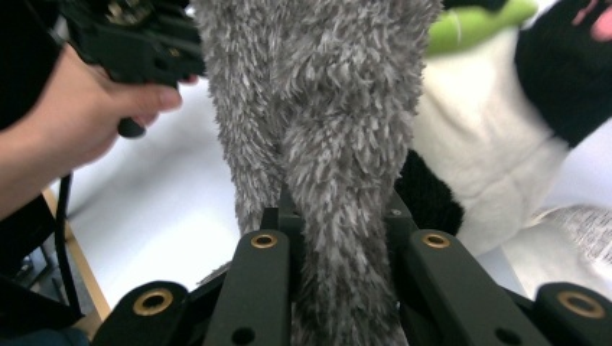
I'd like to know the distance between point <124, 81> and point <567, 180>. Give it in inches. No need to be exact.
roughly 12 in

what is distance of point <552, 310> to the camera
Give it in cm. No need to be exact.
Maybe 5 cm.

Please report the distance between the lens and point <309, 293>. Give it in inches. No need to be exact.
3 in, roughly.

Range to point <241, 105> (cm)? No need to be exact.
Its depth is about 10 cm.

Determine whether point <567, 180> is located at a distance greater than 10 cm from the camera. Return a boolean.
True

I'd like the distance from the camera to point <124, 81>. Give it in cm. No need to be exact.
The depth is 23 cm.

